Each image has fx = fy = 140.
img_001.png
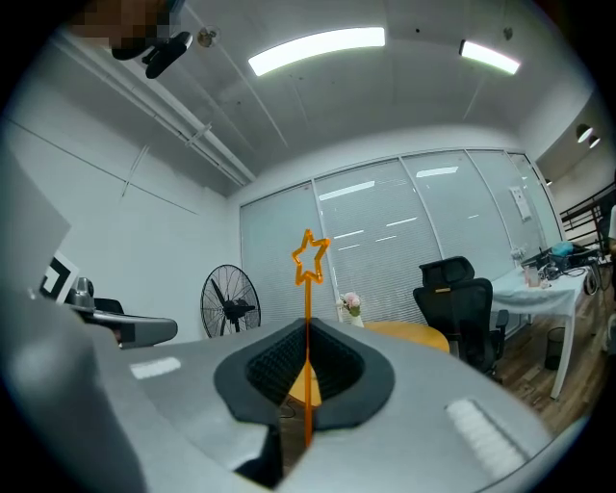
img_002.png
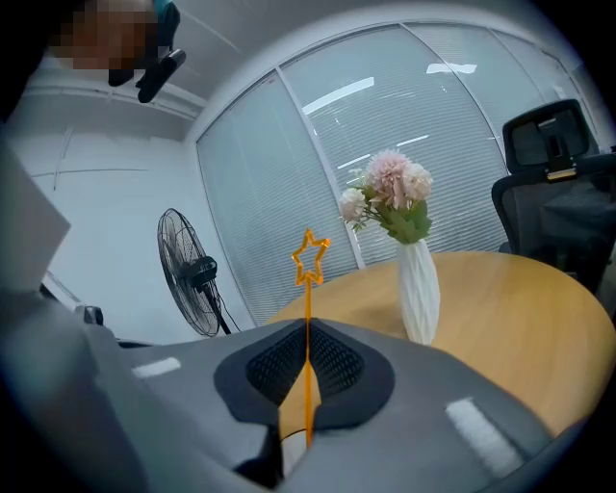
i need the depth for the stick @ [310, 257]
I'd say 0.92 meters.
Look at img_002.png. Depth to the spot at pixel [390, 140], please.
0.62 meters from the camera.
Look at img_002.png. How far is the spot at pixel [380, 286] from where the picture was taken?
0.51 meters or so.
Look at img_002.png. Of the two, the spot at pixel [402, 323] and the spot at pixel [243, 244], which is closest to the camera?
the spot at pixel [402, 323]
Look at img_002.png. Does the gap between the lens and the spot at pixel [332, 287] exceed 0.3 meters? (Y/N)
Y.
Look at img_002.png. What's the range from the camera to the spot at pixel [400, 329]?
Estimated at 0.28 meters.
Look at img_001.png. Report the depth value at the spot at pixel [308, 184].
Its depth is about 1.73 meters.
